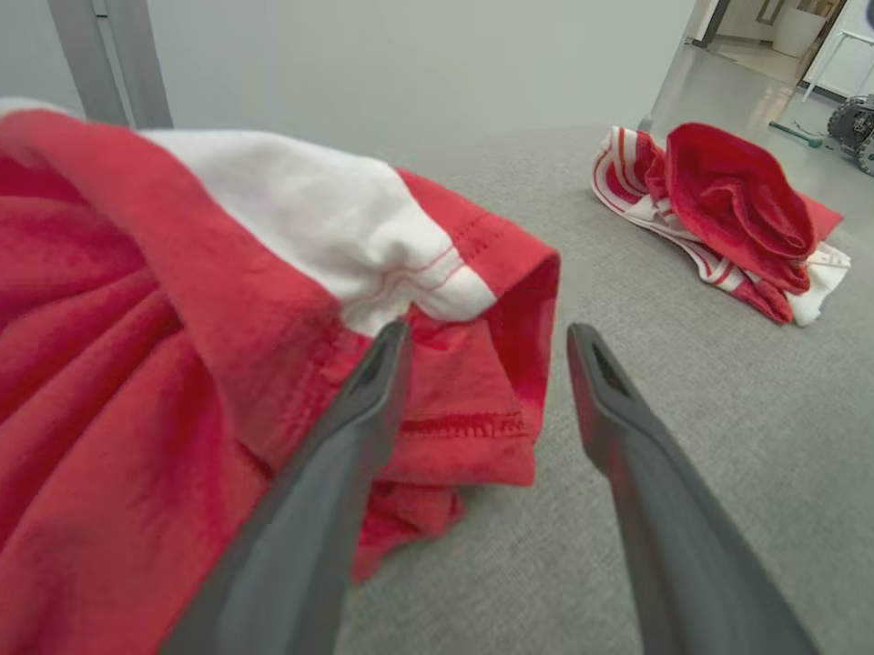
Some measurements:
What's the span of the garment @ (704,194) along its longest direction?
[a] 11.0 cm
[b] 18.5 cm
b
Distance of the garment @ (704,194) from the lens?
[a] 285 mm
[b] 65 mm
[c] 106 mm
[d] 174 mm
a
